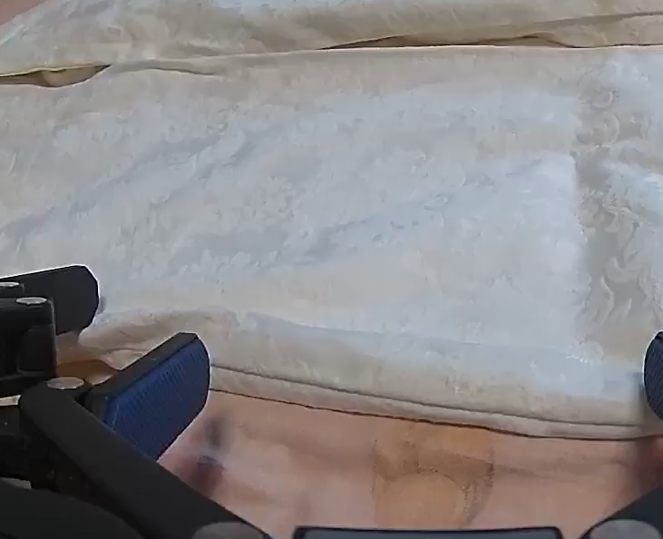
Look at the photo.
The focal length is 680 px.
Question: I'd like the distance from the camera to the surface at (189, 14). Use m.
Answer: 0.362 m

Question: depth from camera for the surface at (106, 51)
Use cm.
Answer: 38.9 cm

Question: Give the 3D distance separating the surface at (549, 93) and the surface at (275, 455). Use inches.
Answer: 7.2 in

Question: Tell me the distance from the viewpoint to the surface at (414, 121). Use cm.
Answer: 27.5 cm

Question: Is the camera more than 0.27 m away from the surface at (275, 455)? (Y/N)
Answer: N

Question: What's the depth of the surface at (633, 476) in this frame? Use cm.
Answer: 14.4 cm

